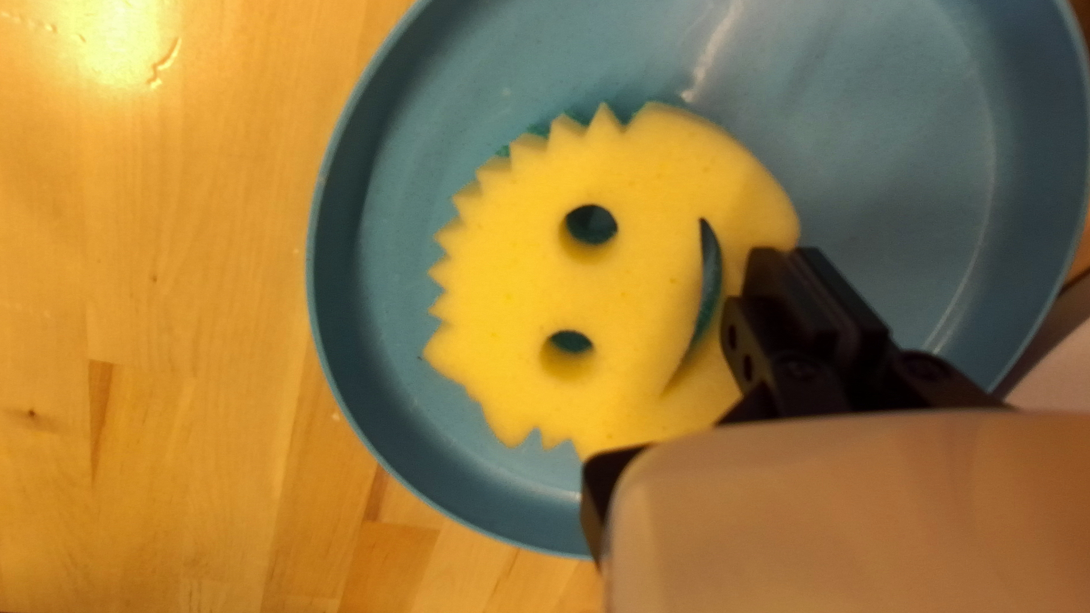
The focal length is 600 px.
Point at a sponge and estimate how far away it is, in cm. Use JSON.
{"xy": [512, 272], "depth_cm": 16.4}
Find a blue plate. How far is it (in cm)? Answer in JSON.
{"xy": [897, 148], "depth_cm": 19.8}
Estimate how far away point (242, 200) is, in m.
0.187
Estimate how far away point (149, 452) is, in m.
0.233
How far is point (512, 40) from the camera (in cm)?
17.0
